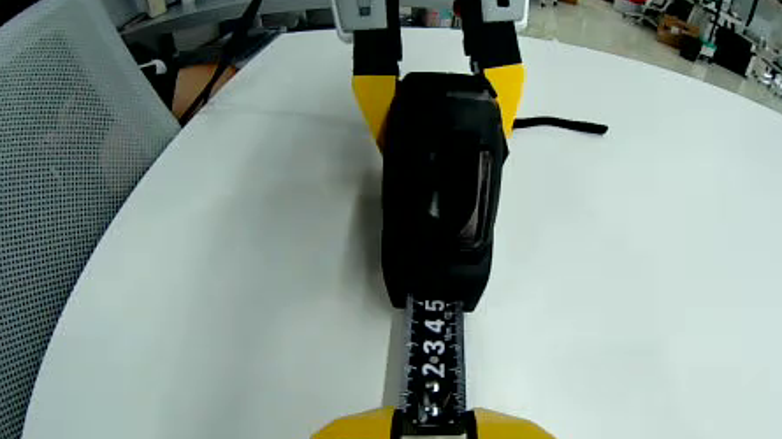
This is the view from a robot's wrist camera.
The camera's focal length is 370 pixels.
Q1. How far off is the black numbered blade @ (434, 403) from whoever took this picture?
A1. Close to 11.9 cm.

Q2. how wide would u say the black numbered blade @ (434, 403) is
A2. Approximately 2.1 cm.

